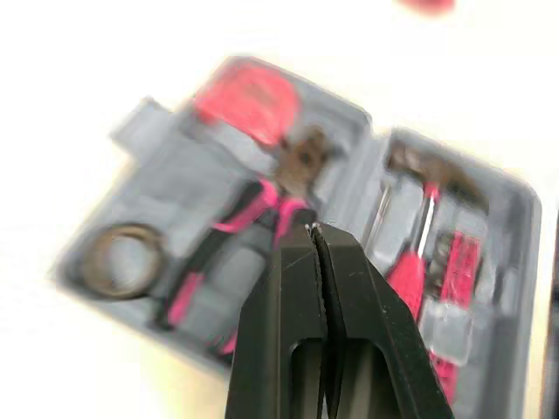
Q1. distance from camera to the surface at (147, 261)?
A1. That's 18.8 centimeters.

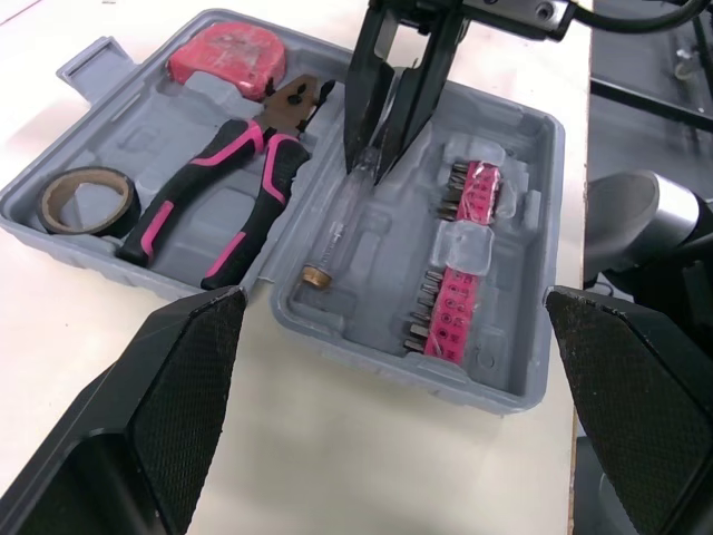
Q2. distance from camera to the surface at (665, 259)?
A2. That's 35.4 centimeters.

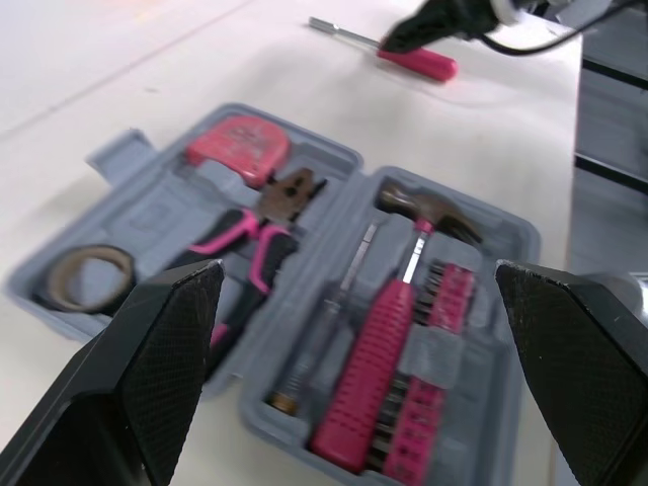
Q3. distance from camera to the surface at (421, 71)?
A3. That's 41.7 centimeters.

